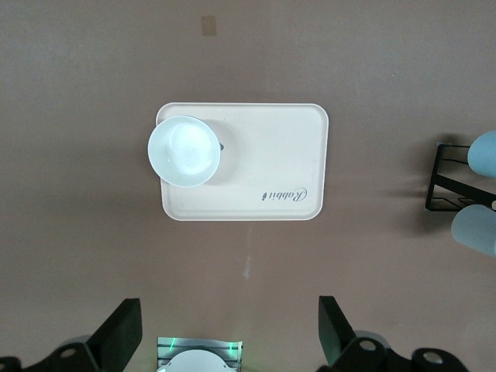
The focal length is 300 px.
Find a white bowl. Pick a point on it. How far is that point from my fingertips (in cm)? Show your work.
Where the fingertips would meet: pixel (231, 302), depth ≈ 16.4 cm
White bowl: pixel (183, 143), depth ≈ 53.3 cm
Ahead = object depth - fingertip depth = 53.3 - 16.4 = 36.9 cm
Right of the fingertips ≈ -10.9 cm
Down from the fingertips ≈ -14.3 cm
Distance = sqrt(ahead^2 + right^2 + down^2) = sqrt(36.9^2 + (-10.9)^2 + (-14.3)^2) = 41.0 cm
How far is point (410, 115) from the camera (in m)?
0.546
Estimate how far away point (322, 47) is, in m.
0.510
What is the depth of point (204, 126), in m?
0.493
